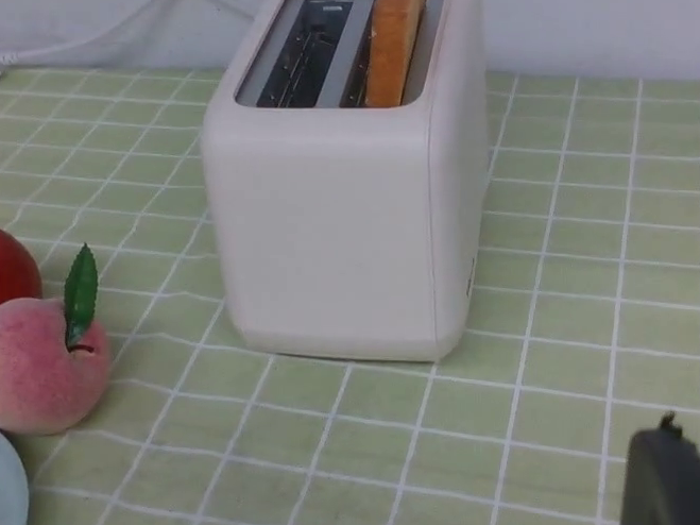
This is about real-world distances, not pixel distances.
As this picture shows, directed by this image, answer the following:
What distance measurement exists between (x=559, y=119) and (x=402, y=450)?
0.345 m

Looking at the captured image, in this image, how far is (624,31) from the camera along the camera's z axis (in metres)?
0.775

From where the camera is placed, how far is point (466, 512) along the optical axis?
477mm

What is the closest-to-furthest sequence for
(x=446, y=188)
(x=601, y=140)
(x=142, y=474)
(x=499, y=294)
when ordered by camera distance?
(x=446, y=188) < (x=142, y=474) < (x=499, y=294) < (x=601, y=140)

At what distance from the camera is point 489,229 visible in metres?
0.654

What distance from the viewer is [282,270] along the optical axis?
50.4 centimetres

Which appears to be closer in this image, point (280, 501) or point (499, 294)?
point (280, 501)

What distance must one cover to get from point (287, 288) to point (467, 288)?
0.333 feet

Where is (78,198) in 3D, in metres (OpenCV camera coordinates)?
(-0.211, -0.050, 0.743)

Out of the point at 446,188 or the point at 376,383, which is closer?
the point at 446,188

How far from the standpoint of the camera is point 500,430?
516 millimetres

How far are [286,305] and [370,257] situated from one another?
0.193ft

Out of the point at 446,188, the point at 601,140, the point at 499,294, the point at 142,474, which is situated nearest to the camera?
the point at 446,188

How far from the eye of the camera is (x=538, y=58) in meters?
0.808

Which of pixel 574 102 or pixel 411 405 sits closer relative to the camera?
pixel 411 405

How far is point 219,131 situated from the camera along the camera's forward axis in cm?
47.1

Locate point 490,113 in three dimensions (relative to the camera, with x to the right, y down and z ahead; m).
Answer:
(0.111, -0.119, 0.770)

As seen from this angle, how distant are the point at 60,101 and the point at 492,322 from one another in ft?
1.614

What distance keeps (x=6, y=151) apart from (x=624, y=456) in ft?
1.870

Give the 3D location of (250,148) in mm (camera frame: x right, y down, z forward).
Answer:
(-49, -56, 466)

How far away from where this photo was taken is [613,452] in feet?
1.629

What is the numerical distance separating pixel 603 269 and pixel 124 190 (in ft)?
1.197

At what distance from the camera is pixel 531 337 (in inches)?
22.34
